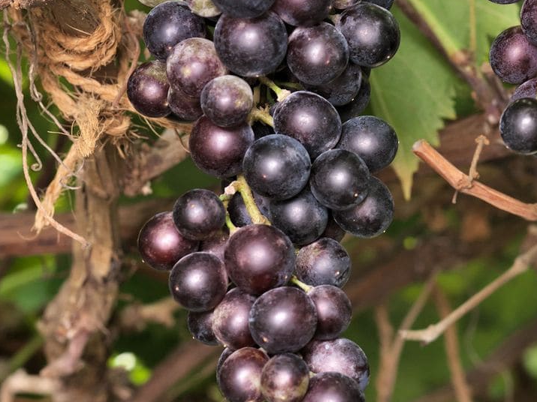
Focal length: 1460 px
Query: Looking at this photo, what's the depth of the single round grape at pixel x=251, y=43?
Result: 357 millimeters.
Query: Looking at this photo, what's the depth of the grape cluster at pixel x=271, y=132?
Result: 384 millimeters.
Query: how wide is the single round grape at pixel x=251, y=43, more than 30 millimeters?
Result: Nope.
